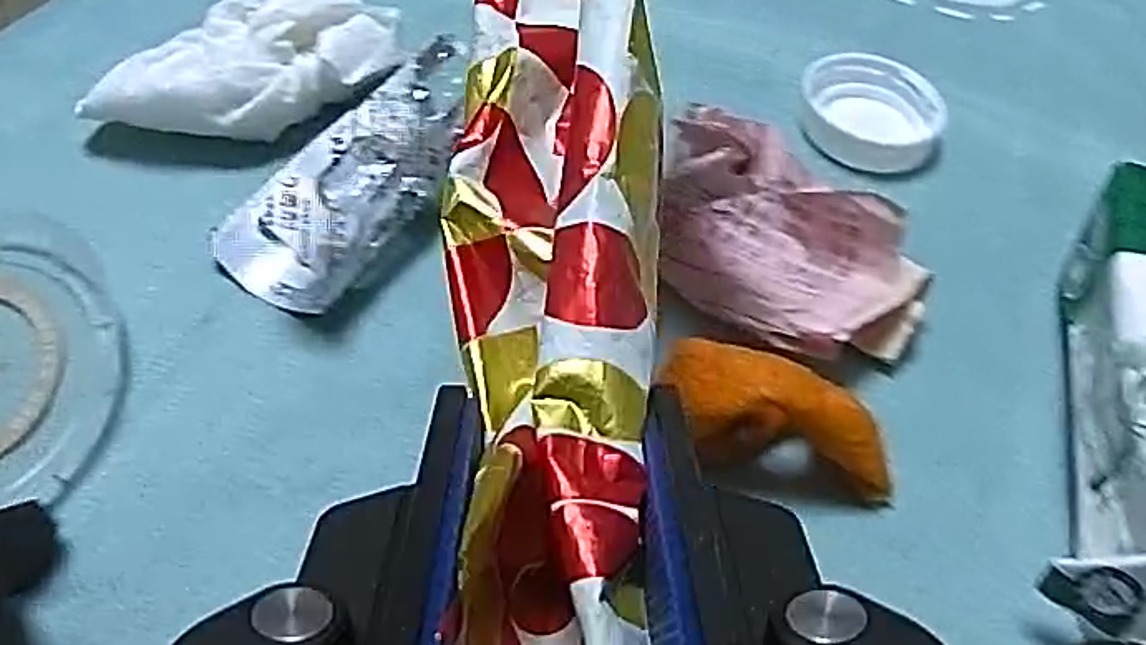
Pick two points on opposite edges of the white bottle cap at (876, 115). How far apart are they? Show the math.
Actual span ≈ 4.1 cm
Edge pixels: (800, 90), (943, 138)
Span in the image = √((943 − 800)² + (138 − 90)²) = 151 px
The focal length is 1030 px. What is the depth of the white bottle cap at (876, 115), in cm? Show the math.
Distance from the camera = focal length × actual span / span in the image = 1030 × 4.1 / 151 = 28.0 cm
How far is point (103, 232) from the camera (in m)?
0.23
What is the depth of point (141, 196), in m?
0.24
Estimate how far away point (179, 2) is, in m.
0.30
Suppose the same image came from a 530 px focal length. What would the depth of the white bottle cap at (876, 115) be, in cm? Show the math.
Distance from the camera = focal length × actual span / span in the image = 530 × 4.1 / 151 = 14.4 cm
